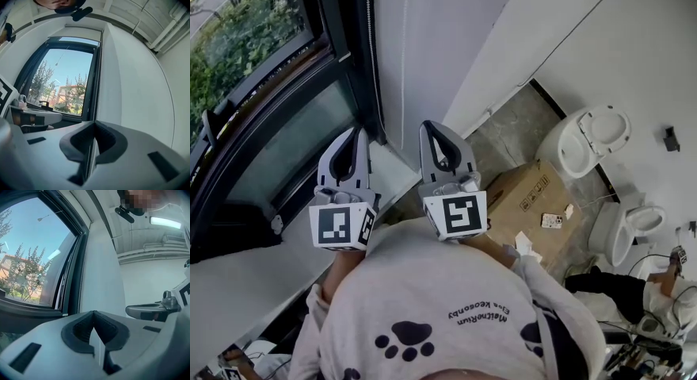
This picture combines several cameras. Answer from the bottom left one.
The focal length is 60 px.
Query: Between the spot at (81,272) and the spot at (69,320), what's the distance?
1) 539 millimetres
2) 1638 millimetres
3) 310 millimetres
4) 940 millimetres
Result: 3
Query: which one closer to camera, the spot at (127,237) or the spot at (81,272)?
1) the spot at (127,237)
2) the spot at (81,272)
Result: 2
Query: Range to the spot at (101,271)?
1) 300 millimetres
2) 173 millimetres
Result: 1
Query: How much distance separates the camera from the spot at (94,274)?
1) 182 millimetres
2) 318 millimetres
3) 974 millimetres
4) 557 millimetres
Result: 2
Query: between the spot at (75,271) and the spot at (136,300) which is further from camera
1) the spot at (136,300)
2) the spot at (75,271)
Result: 1
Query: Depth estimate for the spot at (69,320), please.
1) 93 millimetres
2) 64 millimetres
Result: 2
